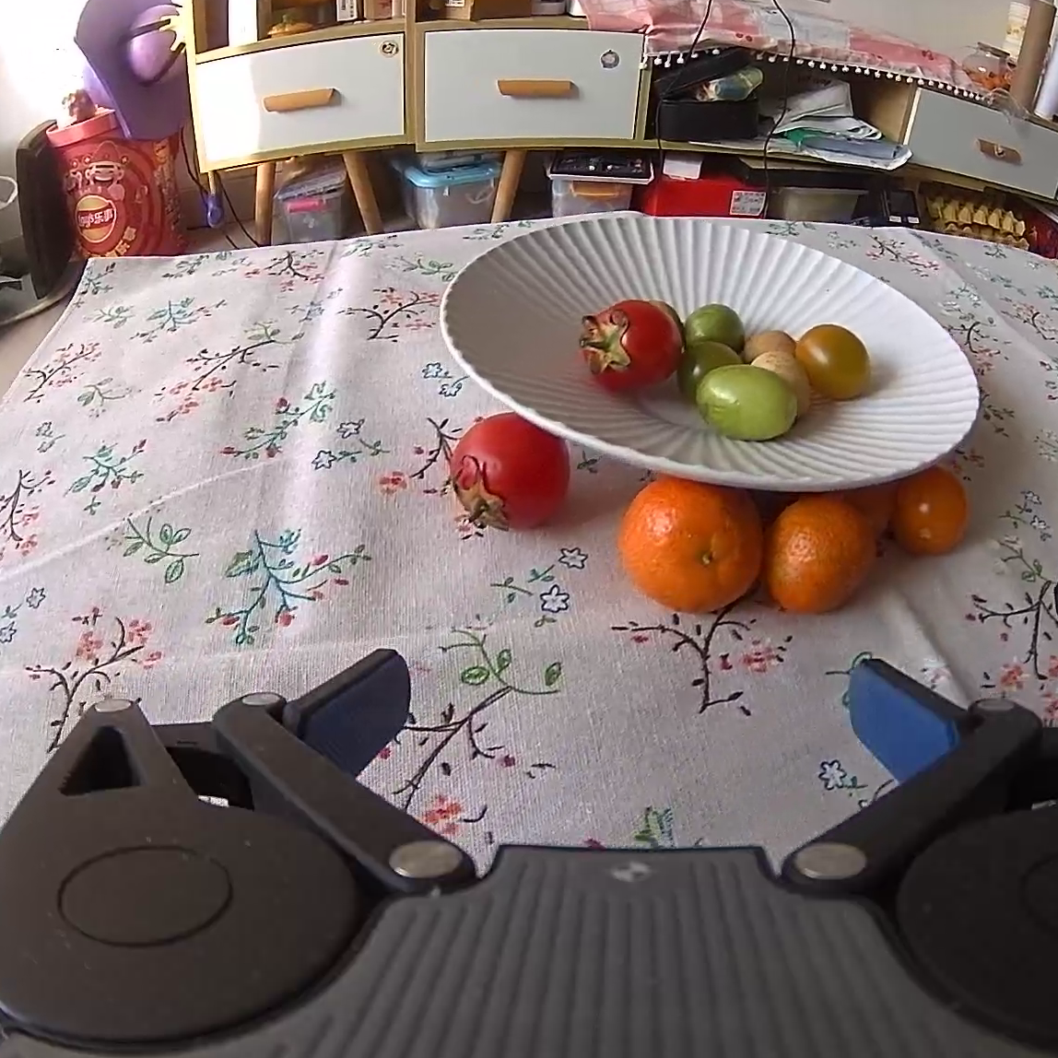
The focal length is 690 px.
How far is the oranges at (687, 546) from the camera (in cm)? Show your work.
Actual size ≈ 4.2 cm
Opposite edges: (619, 533), (762, 561)
Apparent size = √((762 − 619)² + (561 − 533)²) = 146 px
Depth = focal length × actual size / apparent size = 690 × 4.2 / 146 = 19.8 cm
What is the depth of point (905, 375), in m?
0.265
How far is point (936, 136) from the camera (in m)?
1.133
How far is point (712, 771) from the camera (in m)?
0.172
